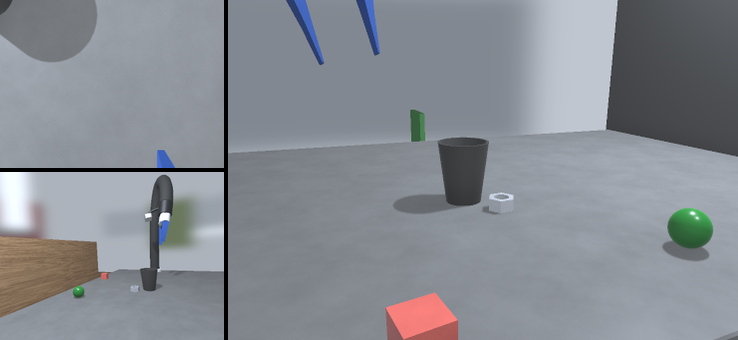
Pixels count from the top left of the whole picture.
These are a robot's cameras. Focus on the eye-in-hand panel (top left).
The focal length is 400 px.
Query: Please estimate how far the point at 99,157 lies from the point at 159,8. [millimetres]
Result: 135 mm
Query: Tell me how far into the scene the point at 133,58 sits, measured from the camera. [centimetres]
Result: 32.2 cm
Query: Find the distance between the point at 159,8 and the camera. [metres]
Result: 0.311 m
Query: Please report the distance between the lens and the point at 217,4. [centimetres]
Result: 30.3 cm
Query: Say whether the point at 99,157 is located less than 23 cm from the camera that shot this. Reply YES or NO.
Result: NO
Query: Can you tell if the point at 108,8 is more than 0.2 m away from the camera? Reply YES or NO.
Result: YES
